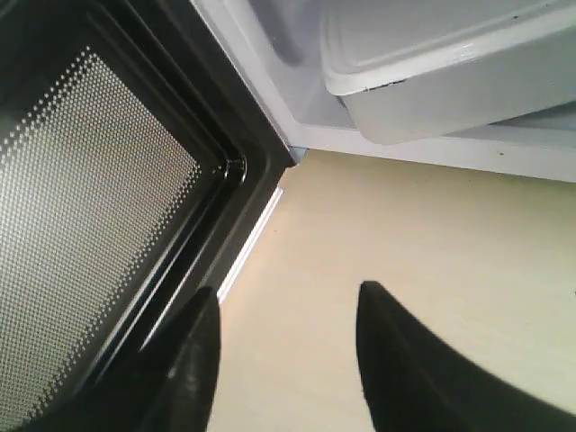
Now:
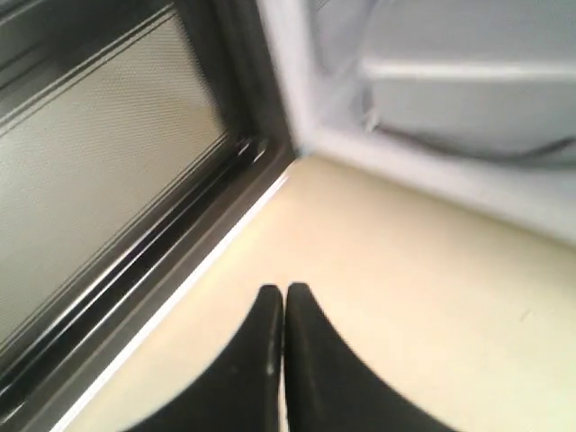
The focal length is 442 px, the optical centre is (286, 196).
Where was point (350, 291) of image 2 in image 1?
hidden
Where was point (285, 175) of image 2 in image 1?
[281, 187]
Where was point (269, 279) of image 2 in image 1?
[286, 306]
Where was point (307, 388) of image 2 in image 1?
on the gripper
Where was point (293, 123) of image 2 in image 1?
[274, 130]
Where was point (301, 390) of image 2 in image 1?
on the gripper
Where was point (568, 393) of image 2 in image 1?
out of view
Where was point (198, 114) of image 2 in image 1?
[165, 149]
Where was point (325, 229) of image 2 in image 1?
[335, 237]
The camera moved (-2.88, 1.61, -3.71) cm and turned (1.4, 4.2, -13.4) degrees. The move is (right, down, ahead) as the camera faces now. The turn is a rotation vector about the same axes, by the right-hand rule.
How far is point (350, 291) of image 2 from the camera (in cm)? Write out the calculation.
In image 1: hidden, so can't triangulate
Depth ≈ 33.2 cm
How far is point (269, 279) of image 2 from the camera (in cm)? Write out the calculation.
In image 1: (286, 306)
Lens distortion: small
Without the rotation = (286, 306) rotated by (-1.4, -4.2, 13.4) degrees = (227, 311)
Parallax in x = 227 - 269 = -42 px
Pixels from centre = 227 - 286 = -59 px
Depth = (focal length × move right - pixels from centre × move ahead) / parallax = (442 × (-2.88) - (-59) × (-3.71)) / (-42) = (-1272.96 - 218.89) / (-42) = -1491.85 / (-42) = 35.5 cm
